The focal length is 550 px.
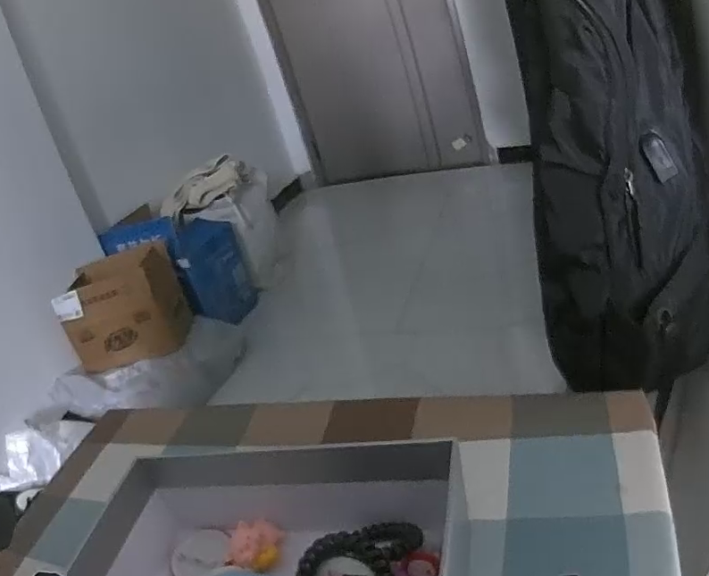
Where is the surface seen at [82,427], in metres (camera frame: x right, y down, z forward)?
(-0.603, 0.288, 1.086)

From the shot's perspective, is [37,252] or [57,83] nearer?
[37,252]

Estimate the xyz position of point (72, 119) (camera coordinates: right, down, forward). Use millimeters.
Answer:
(-763, -516, 1362)

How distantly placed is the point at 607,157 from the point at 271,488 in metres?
0.340

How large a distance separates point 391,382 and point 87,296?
0.701 metres

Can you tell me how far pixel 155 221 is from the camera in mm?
1342

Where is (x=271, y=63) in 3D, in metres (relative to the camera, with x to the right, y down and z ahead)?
(-0.360, -1.078, 2.442)

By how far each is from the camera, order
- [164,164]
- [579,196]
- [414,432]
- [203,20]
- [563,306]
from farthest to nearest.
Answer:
[203,20] → [164,164] → [563,306] → [579,196] → [414,432]

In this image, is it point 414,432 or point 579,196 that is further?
point 579,196

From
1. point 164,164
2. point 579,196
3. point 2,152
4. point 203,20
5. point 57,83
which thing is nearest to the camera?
point 579,196

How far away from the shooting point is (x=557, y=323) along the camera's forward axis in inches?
21.07

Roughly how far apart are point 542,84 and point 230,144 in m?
1.880

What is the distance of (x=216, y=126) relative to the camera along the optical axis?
2054 millimetres

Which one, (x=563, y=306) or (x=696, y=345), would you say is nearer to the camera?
(x=696, y=345)

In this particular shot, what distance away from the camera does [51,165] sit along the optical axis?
1.251 m

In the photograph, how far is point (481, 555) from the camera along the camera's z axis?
0.244 m

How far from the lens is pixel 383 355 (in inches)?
48.18

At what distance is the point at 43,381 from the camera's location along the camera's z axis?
1.143 m

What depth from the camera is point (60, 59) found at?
4.312 feet

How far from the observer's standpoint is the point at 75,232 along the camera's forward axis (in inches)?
51.65

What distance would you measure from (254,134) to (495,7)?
118.6cm

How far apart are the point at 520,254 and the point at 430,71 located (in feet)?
3.847

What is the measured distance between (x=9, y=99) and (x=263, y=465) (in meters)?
1.306
